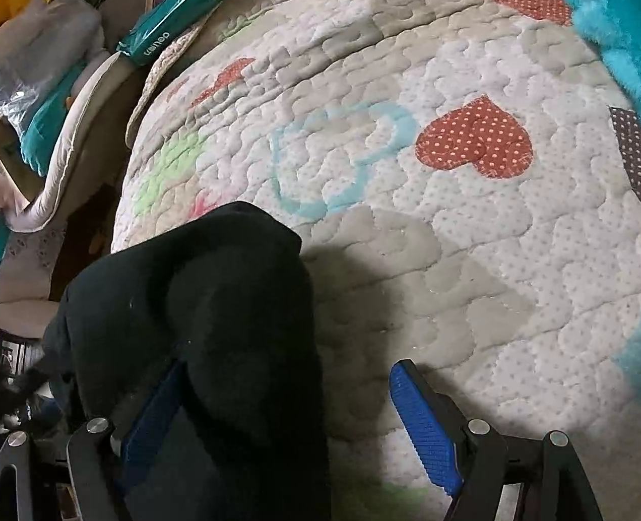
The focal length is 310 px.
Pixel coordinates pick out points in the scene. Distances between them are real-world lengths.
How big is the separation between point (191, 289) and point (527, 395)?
0.14m

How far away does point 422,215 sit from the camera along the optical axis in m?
0.14

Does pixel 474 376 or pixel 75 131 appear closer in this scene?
pixel 474 376

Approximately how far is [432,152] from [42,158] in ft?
2.38

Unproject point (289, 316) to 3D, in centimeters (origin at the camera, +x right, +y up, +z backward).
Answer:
(-1.1, -2.0, -11.3)

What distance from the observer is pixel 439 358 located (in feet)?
0.38

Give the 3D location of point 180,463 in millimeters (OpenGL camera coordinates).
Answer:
(-51, -76, -89)

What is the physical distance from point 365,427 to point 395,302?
5.6cm

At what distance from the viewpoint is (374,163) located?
0.542ft

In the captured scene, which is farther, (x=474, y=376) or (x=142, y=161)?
(x=142, y=161)

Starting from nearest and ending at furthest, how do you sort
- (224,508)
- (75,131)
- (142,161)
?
(224,508) → (142,161) → (75,131)

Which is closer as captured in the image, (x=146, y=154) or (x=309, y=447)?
(x=309, y=447)

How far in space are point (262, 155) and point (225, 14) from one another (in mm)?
352

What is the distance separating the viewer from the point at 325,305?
0.15 meters

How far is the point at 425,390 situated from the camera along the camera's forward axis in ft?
0.30

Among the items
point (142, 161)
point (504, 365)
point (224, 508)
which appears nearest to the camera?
point (224, 508)

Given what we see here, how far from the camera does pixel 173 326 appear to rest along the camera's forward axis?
111mm

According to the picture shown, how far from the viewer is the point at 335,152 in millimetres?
181

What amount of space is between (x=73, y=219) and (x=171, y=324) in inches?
49.80

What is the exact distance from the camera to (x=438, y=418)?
0.08m

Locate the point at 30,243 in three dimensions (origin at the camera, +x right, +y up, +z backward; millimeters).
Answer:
(-1064, 86, -773)

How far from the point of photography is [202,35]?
0.37 m

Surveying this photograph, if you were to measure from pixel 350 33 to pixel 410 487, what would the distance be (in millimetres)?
287
